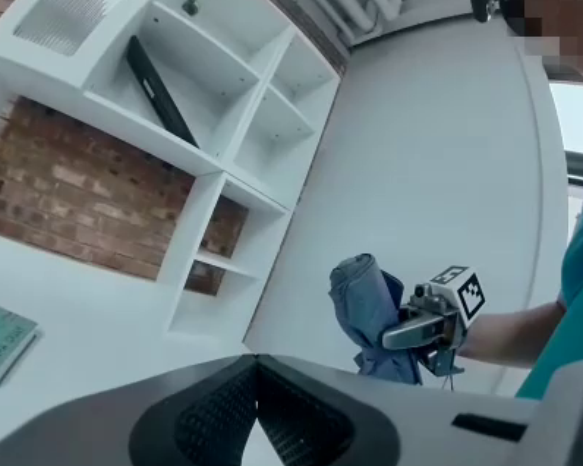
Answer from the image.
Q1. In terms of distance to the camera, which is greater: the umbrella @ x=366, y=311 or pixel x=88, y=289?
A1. Pixel x=88, y=289

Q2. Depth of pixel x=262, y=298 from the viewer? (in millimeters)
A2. 1172 mm

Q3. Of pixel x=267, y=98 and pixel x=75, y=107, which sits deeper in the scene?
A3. Pixel x=267, y=98

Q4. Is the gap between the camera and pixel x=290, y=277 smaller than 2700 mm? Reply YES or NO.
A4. YES

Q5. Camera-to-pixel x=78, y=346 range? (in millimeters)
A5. 290 mm

